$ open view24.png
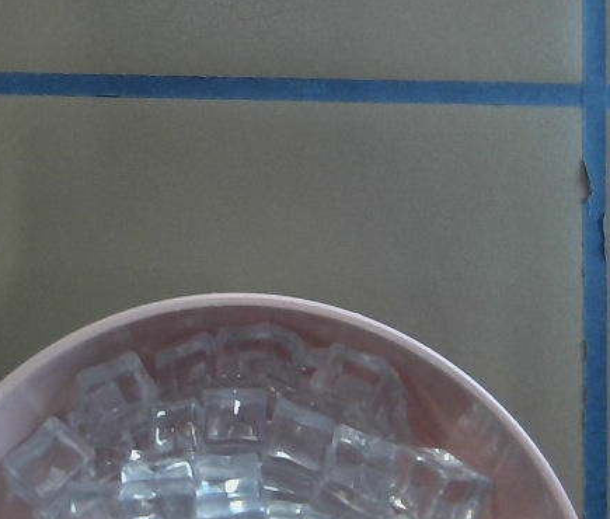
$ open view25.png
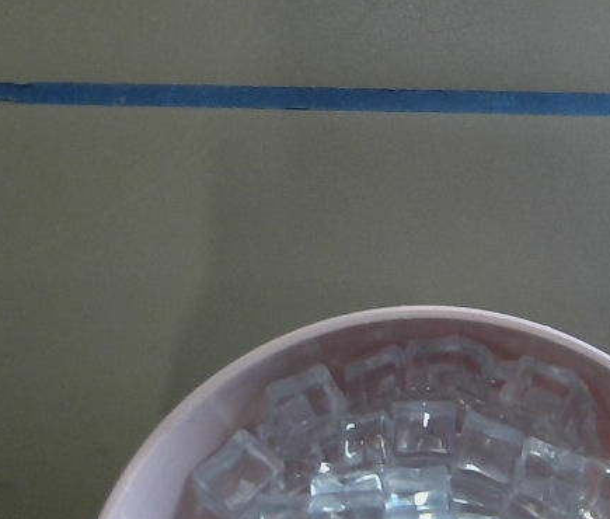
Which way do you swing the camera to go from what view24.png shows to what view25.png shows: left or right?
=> Left.
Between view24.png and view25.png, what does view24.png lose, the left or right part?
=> Left.
